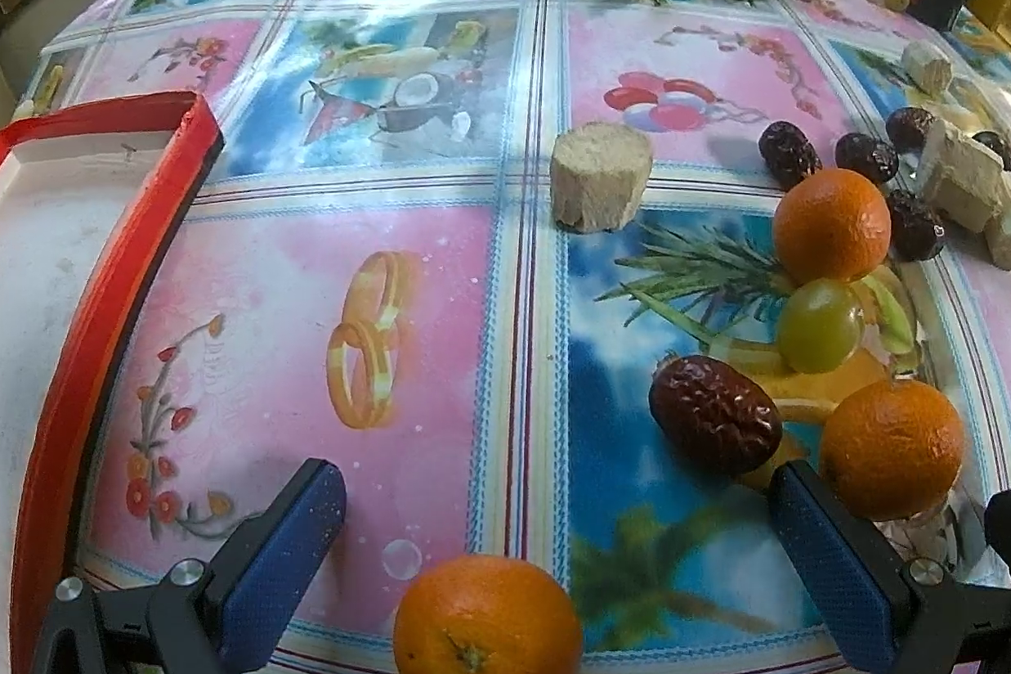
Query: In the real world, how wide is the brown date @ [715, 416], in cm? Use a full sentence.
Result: Edge to edge, the brown date @ [715, 416] spans 2.0 cm.
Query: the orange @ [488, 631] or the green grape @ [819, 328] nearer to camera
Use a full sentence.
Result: Of the two, the orange @ [488, 631] and the green grape @ [819, 328], the one nearest the camera is the orange.
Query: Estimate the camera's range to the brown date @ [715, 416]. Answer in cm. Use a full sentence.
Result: The distance from the camera to the brown date @ [715, 416] is 9.5 cm.
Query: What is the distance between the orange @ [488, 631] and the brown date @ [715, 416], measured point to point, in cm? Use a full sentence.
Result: Going straight from the orange @ [488, 631] to the brown date @ [715, 416] covers 5.8 cm.
